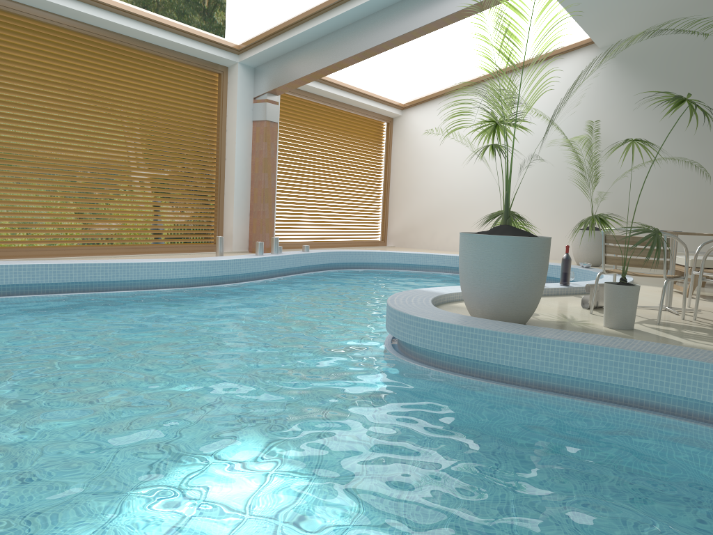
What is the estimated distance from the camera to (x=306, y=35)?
9.28 metres

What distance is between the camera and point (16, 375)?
3504mm

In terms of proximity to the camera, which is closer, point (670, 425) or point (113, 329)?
point (670, 425)

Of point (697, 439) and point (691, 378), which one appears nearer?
point (697, 439)

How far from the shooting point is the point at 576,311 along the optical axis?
5.35 metres

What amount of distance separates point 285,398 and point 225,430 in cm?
55

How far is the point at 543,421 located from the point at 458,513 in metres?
1.18

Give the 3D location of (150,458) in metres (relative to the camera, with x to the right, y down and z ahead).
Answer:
(-0.82, 0.76, 2.45)

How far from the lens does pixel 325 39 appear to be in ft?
30.8

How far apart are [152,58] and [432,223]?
7.17 metres

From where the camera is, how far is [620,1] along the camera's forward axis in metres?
9.86

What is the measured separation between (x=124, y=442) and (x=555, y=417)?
2.10 meters

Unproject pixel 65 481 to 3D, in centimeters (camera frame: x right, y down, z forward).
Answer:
(-104, 77, 221)

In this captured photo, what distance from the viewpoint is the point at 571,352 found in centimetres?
354

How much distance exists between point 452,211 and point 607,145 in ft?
11.3

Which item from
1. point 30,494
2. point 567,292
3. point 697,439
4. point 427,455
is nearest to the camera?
point 30,494

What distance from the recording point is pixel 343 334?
5.12 meters

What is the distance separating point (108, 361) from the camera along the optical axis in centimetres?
389

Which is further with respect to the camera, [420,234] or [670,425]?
[420,234]

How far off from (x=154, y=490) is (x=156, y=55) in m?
8.05

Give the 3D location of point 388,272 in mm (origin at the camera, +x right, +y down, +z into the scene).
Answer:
(554, 91, 10797)

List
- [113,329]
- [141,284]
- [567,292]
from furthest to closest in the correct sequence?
1. [141,284]
2. [567,292]
3. [113,329]

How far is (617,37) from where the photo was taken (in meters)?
11.4
